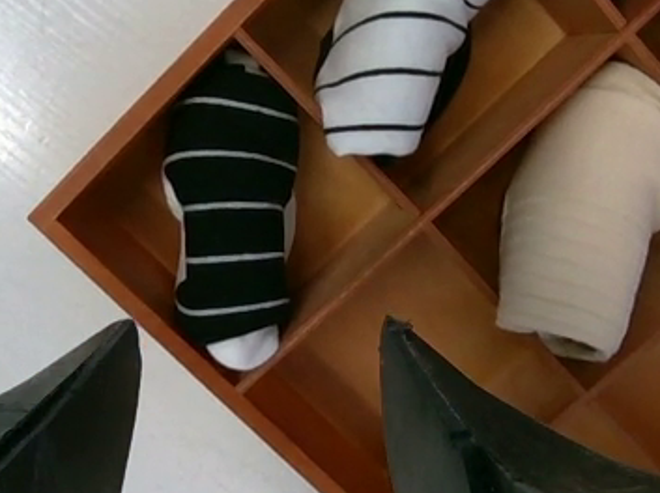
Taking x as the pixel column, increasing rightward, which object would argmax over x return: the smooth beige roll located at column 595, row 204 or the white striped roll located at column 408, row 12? the smooth beige roll
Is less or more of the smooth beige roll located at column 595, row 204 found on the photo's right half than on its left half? more
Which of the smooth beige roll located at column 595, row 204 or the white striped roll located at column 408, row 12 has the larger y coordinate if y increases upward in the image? the white striped roll
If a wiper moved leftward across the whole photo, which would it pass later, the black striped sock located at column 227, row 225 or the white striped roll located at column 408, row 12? the black striped sock
